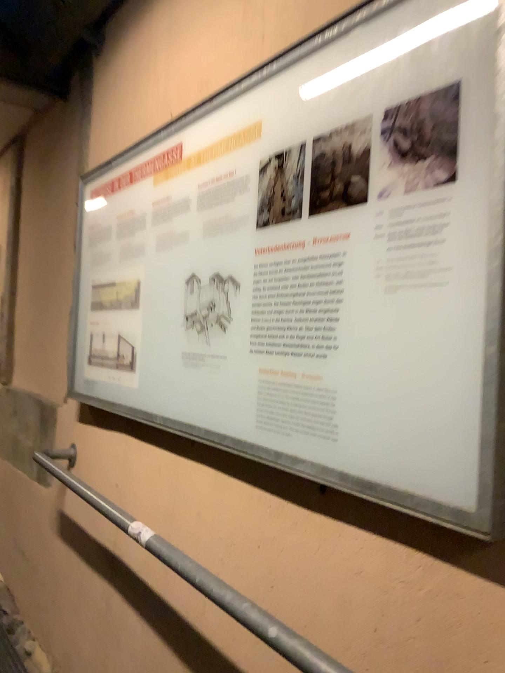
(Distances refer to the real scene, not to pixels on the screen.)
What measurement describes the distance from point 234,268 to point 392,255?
1.64 feet

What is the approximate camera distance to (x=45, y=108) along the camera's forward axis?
3018 mm

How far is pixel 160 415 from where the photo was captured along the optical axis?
165cm

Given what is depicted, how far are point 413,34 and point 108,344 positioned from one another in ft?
4.79

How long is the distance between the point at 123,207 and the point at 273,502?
1258mm

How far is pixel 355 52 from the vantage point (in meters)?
1.05

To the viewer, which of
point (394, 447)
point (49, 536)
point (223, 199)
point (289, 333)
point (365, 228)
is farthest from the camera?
point (49, 536)

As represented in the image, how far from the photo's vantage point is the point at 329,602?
1.03 m

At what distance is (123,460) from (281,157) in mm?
1182

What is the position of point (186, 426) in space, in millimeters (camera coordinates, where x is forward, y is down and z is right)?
(1521, 264, -176)

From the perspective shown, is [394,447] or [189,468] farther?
[189,468]

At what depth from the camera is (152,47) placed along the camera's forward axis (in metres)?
1.93

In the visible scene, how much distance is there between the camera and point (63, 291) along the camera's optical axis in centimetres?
281

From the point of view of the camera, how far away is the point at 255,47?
141cm

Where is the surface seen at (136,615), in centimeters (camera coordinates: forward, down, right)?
(168, 86, -35)

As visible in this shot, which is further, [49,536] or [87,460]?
[49,536]

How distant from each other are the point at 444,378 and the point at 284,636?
53 cm

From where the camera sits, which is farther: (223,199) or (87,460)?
(87,460)

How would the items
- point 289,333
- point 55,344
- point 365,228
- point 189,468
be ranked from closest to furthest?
point 365,228 → point 289,333 → point 189,468 → point 55,344

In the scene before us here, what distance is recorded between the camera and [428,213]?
89 cm

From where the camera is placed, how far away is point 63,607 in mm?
2281

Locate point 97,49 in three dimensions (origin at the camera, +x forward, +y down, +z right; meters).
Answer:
(2.39, -1.20, -0.66)

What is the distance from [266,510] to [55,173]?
2461 mm
